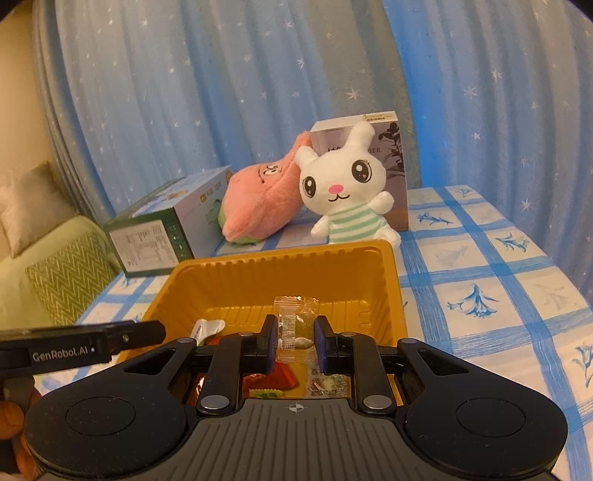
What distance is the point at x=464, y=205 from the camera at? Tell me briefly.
It's 45.9 cm away.

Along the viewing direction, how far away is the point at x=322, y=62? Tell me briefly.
I'd estimate 47.2 cm.

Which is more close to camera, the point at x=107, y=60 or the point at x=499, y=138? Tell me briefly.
The point at x=499, y=138 sits closer.

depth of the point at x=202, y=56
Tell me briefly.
Roughly 61.3 cm.

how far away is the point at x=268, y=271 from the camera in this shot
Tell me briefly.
About 32.4 cm.

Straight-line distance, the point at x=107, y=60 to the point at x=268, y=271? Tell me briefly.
Just about 108.9 cm.

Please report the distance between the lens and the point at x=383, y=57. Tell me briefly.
Around 43.9 cm.

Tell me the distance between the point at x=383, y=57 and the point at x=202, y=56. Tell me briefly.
The distance is about 51.0 cm.

